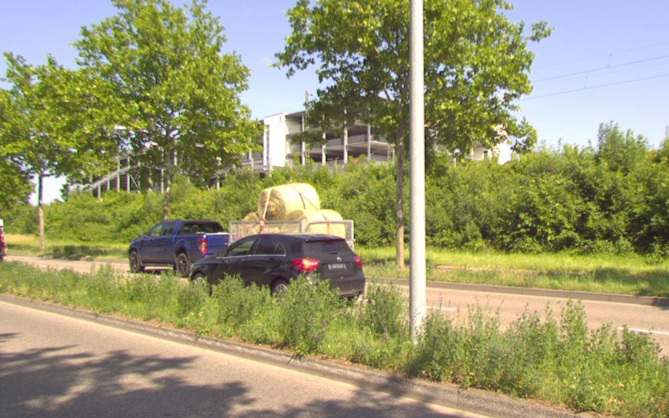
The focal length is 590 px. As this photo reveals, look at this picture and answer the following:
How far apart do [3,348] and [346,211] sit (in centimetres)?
853

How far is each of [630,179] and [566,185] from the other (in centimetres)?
309

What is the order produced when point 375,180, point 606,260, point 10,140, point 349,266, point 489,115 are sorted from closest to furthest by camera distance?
point 349,266
point 489,115
point 606,260
point 10,140
point 375,180

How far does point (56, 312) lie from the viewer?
10891 mm

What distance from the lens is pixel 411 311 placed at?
7092 mm

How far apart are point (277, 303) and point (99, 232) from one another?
61.1 metres

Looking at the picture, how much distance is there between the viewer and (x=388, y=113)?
2120 centimetres

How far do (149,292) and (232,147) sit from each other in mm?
17161

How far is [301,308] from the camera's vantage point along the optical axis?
22.4 feet

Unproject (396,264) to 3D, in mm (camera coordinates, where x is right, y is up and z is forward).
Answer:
(1058, -902, 9866)

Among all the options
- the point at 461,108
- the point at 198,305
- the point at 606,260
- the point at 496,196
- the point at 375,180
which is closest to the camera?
the point at 198,305

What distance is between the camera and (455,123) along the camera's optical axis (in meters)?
17.2

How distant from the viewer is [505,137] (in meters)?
18.6

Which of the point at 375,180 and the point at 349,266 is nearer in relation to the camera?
the point at 349,266

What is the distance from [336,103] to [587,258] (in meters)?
12.4

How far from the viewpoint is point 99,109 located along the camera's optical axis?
27119mm

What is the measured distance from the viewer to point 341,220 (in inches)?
569

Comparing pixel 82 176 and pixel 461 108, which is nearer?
pixel 461 108

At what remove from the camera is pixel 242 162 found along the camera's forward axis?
2954cm

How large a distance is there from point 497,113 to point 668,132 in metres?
16.4

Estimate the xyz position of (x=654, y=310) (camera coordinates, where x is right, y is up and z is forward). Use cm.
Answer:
(587, -180, 1032)

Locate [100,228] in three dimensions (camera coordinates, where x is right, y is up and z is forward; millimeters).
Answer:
(-24107, -1943, 64451)

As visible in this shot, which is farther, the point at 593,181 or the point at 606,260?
the point at 593,181
